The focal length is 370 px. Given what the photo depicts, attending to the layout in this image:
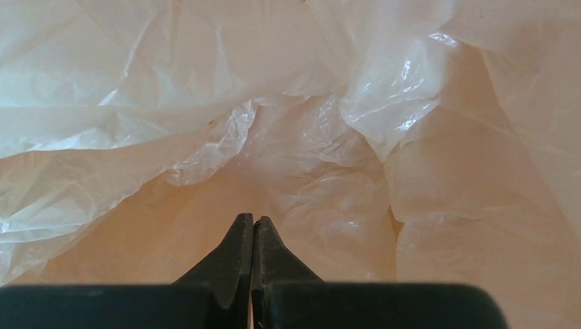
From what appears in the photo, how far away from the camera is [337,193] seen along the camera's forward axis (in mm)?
210

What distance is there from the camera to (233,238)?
11.4 centimetres

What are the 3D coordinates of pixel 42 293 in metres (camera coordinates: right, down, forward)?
(-0.023, 0.012, 0.032)

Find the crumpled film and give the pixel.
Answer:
(157,77)

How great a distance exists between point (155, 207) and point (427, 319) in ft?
0.647

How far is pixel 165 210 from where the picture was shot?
0.208 meters

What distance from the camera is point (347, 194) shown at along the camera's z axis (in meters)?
0.210

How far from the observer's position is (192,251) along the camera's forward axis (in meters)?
0.199

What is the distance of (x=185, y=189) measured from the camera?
21.1cm

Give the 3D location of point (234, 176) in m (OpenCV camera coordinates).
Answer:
(-0.033, 0.007, 0.211)

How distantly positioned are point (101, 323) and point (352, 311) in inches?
0.87

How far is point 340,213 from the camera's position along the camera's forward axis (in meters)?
0.206

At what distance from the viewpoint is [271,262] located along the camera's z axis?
0.093m
